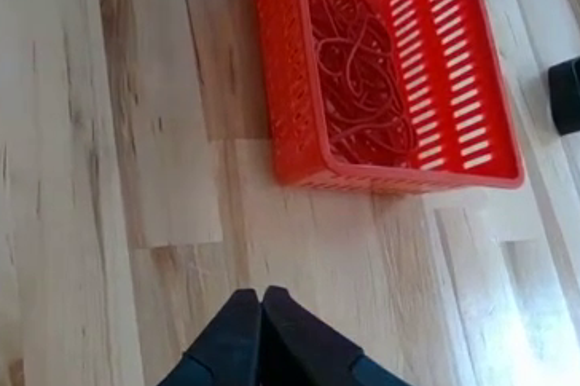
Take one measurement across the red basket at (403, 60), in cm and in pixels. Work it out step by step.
True size ≈ 11.4 cm
Edge pixels: (265, 67), (494, 56)
Apparent size = sqrt((494 - 265)^2 + (67 - 56)^2) = 229 px
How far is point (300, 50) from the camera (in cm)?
22.0
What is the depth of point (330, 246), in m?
0.26
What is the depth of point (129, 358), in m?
0.20
